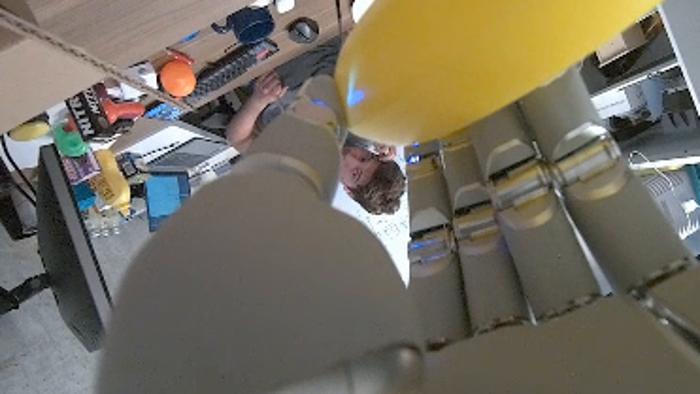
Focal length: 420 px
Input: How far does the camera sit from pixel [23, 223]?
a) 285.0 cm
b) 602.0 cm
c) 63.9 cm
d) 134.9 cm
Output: d
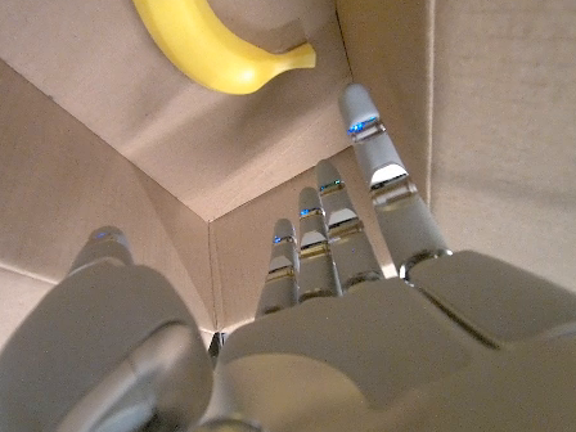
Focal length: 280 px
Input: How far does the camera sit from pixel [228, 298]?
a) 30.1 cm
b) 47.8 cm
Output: a
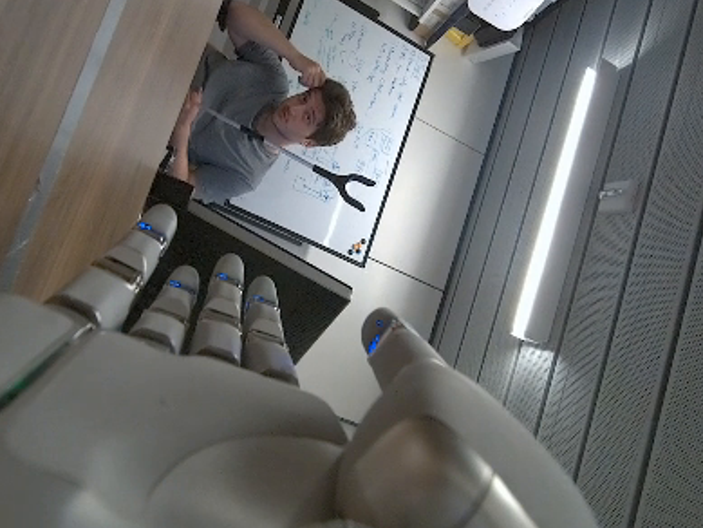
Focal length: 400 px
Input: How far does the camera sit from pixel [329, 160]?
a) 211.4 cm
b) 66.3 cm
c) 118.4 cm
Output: a
